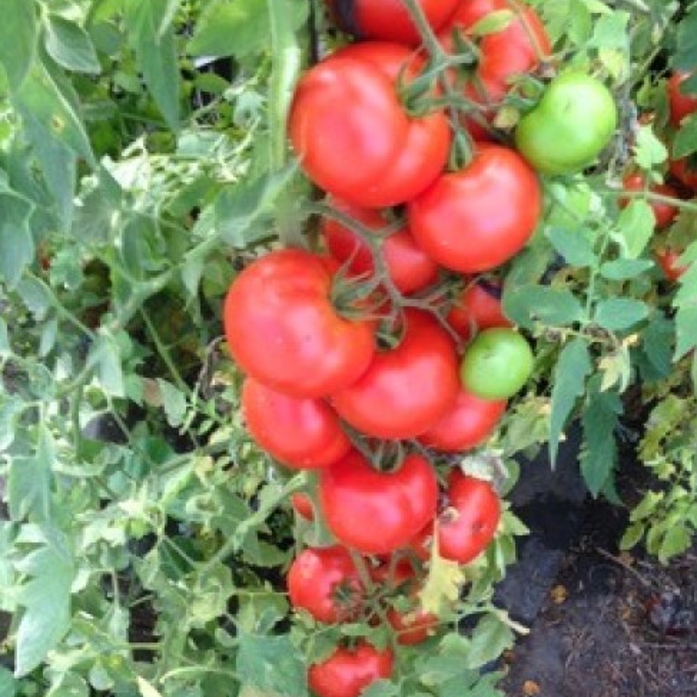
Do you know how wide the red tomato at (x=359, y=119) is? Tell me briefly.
0.075m
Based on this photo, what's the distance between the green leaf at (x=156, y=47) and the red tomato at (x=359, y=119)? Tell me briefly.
Approximately 0.144m.
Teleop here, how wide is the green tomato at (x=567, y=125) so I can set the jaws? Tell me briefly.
0.052m wide.
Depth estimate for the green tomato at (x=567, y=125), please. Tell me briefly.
The green tomato at (x=567, y=125) sits about 0.816m away.
